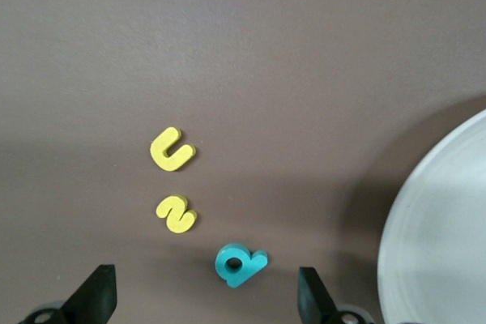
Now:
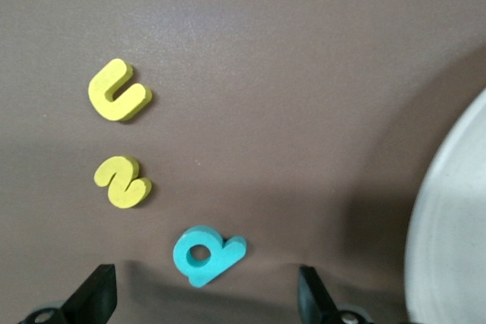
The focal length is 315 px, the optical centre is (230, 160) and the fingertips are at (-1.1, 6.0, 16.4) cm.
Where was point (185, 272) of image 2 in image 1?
[224, 277]
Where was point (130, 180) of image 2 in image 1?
[183, 213]
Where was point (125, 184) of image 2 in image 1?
[179, 216]
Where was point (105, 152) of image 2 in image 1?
[163, 193]
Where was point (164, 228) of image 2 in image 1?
[207, 246]
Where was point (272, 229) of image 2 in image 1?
[286, 245]
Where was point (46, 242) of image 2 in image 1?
[121, 258]
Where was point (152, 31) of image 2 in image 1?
[195, 103]
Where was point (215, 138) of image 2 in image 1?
[243, 179]
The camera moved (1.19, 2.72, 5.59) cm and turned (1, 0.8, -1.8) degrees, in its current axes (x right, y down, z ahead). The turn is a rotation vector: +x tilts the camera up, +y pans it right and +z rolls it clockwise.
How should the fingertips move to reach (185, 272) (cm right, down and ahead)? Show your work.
Match in image 1: (224, 277)
Lens distortion: small
Corrected for the turn = (224, 277) rotated by (-1, -0.8, 1.8) degrees = (216, 283)
Parallax in x = 216 - 185 = 31 px
Pixels from centre = 216 - 230 = -14 px
Depth = (focal length * move right - pixels from centre * move ahead) / parallax = (315 * 1.19 - (-14) * 5.59) / 31 = (374.85 - (-78.26)) / 31 = 453.11 / 31 = 14.6 cm
Right of the camera = (x - centre x) * depth / focal length = (185 - 230) * 14.6 / 315 = -2.1 cm
Down from the camera = (y - centre y) * depth / focal length = (272 - 160) * 14.6 / 315 = 5.2 cm
From the fingertips = (right, down, depth) - fingertips = (-2.1, 5.2, 14.6) - (-1.1, 6.0, 16.4) = (-1.0, -0.8, -1.8) cm
Is that point where the fingertips would close? yes
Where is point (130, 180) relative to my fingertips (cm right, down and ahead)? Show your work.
Match in image 1: (183, 213)
Lens distortion: small
Corrected for the turn = (183, 213) rotated by (-1, -0.8, 1.8) degrees = (177, 217)
Parallax in x = 177 - 130 = 47 px
Pixels from centre = 177 - 230 = -53 px
Depth = (focal length * move right - pixels from centre * move ahead) / parallax = (315 * 1.19 - (-53) * 5.59) / 47 = (374.85 - (-296.27)) / 47 = 671.12 / 47 = 14.3 cm
Right of the camera = (x - centre x) * depth / focal length = (130 - 230) * 14.3 / 315 = -4.5 cm
Down from the camera = (y - centre y) * depth / focal length = (180 - 160) * 14.3 / 315 = 0.9 cm
From the fingertips = (right, down, depth) - fingertips = (-4.5, 0.9, 14.3) - (-1.1, 6.0, 16.4) = (-3.4, -5.1, -2.1) cm
Is that point where the fingertips would close? no
